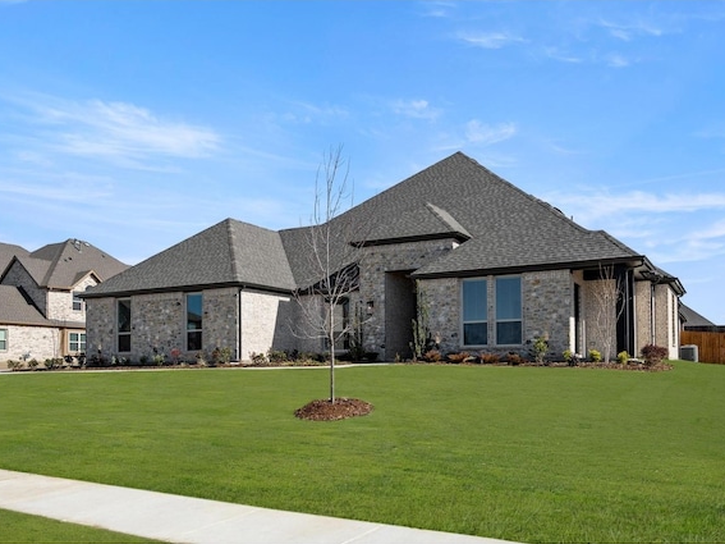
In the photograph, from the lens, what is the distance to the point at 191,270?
3245cm

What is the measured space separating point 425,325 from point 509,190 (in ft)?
26.3

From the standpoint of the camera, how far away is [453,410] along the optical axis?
1564 centimetres

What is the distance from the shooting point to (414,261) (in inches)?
1140

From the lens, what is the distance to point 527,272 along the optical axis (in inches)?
1012

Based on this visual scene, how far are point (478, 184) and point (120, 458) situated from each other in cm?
2413

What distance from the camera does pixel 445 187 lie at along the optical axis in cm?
3335

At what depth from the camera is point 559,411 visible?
15408 mm

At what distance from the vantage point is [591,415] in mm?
14977

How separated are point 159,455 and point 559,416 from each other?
795 centimetres

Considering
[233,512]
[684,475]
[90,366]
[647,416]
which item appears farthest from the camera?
[90,366]

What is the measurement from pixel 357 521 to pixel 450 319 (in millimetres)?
19588

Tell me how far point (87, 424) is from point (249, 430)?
370cm

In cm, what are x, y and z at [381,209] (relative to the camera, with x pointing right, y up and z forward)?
(89, 291, 3368)

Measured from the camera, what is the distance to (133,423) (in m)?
14.9

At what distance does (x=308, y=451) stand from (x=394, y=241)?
1817 centimetres

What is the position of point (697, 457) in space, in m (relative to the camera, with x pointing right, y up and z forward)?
(5.17, -2.86, 11.12)

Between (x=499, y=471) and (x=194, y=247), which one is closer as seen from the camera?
(x=499, y=471)

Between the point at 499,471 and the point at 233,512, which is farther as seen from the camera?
the point at 499,471

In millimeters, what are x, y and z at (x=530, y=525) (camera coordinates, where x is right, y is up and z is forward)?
(1729, -2612, 7460)

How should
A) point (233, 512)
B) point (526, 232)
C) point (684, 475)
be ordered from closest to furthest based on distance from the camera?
1. point (233, 512)
2. point (684, 475)
3. point (526, 232)

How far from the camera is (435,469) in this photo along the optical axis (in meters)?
10.1

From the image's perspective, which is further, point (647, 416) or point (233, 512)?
point (647, 416)
